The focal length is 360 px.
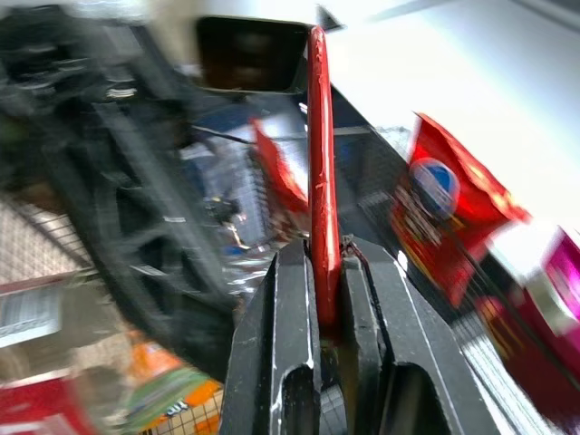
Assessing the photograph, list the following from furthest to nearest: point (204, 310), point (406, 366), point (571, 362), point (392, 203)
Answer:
point (392, 203), point (571, 362), point (204, 310), point (406, 366)

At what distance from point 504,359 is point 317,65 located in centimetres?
34.8

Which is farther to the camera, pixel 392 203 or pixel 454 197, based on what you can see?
pixel 392 203

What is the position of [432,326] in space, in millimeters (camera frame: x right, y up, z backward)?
(26, -19, -62)

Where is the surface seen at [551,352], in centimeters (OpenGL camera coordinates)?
(20.0, -10.3, -26.5)

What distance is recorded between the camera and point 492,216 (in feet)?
0.996

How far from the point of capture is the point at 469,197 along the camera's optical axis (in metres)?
0.317

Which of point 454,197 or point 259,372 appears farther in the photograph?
point 454,197

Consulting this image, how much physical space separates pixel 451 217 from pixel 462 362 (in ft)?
1.011

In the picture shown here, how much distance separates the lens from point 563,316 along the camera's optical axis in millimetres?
247

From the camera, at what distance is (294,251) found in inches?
3.17

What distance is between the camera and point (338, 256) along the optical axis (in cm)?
8.0

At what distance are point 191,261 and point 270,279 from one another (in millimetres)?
22

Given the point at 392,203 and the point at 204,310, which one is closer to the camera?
the point at 204,310

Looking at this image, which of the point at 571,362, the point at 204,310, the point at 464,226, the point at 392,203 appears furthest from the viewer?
the point at 392,203

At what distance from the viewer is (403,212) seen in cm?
41.1

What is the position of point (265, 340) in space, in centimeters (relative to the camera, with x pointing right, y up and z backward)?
(-0.4, -2.2, -6.2)

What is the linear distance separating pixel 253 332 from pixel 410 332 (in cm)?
2.8

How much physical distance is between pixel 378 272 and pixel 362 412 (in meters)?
0.026

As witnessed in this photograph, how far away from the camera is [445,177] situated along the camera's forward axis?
336 millimetres

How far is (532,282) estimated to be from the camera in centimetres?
27.0

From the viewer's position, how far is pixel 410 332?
0.061 meters

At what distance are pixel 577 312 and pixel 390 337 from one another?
0.260 m
